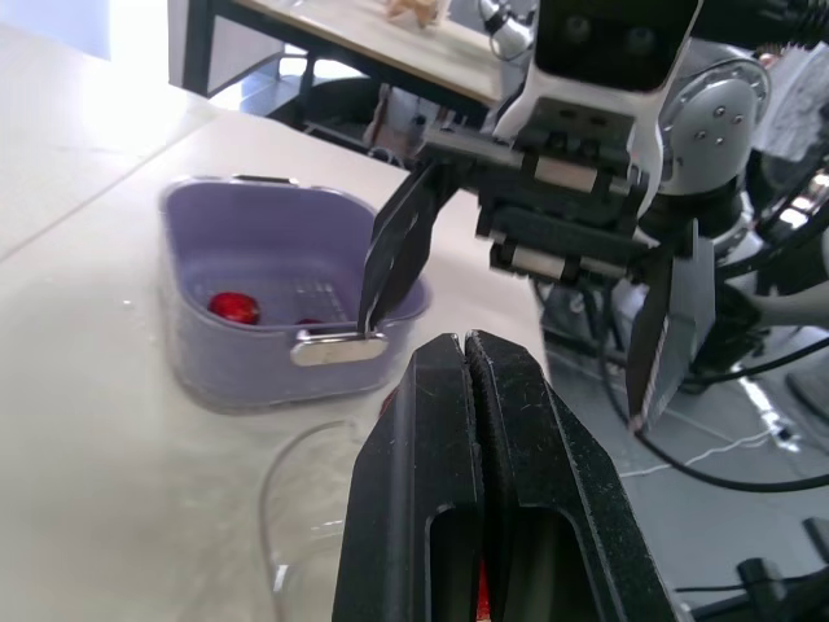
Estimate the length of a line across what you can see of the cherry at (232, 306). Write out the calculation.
Physical size ≈ 2.9 cm
Edge pixels: (210, 301), (258, 312)
Size in the image = √((258 − 210)² + (312 − 301)²) = 49 px
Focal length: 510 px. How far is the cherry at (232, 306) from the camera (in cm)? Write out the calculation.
Distance = focal length × physical size / size in the image = 510 × 2.9 / 49 = 30.2 cm
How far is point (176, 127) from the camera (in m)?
0.54
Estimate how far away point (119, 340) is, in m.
0.30
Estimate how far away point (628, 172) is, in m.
0.15
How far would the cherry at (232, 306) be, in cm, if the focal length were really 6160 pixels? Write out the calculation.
Distance = focal length × physical size / size in the image = 6160 × 2.9 / 49 = 364.6 cm
